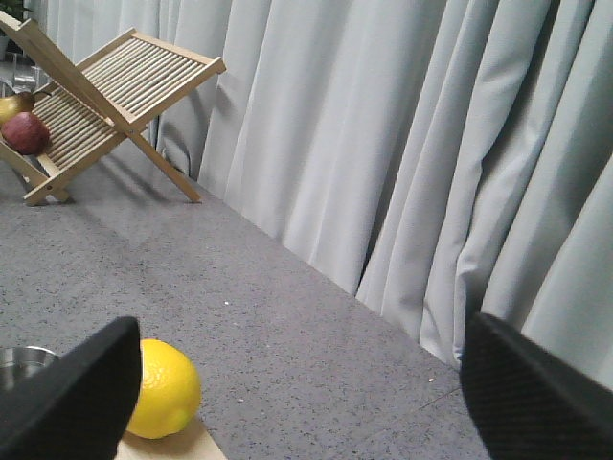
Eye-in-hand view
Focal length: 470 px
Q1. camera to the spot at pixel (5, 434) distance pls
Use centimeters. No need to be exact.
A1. 7 centimeters

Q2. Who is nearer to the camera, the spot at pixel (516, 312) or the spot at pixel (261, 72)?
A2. The spot at pixel (516, 312)

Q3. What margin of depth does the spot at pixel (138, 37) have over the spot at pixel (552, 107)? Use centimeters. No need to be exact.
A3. 59 centimeters

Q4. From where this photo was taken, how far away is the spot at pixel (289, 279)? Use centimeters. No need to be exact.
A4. 71 centimeters

